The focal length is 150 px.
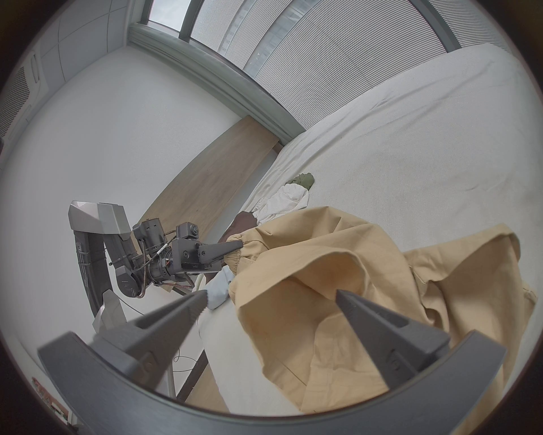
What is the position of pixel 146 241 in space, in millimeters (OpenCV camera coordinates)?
(-233, 44, 223)

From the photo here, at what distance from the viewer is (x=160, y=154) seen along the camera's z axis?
0.839 metres

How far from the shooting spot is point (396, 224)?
0.172 m

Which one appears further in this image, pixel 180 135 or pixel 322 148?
pixel 180 135

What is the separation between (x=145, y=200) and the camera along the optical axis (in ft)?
2.487

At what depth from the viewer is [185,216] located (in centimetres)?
83.7

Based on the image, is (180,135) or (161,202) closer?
(161,202)

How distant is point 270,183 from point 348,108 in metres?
0.642

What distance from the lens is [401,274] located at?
0.109 m

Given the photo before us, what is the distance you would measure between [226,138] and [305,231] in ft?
3.693

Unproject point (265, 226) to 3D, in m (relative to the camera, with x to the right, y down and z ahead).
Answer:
(-0.008, 0.014, 0.228)

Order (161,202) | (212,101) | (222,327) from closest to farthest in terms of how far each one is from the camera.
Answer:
(222,327) < (161,202) < (212,101)

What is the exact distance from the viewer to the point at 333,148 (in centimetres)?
48.5

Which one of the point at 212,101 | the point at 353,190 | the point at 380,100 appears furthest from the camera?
the point at 212,101

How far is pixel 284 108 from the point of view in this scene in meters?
1.131

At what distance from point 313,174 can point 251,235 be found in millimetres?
362

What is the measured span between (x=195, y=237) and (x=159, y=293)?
0.814 meters

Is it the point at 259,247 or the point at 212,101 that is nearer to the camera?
the point at 259,247

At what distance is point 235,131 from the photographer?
3.638 feet

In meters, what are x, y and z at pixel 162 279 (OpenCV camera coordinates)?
(-0.198, 0.113, 0.220)

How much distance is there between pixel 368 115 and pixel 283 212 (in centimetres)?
49.3

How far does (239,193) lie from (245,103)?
81.0 centimetres

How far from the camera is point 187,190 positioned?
865 mm
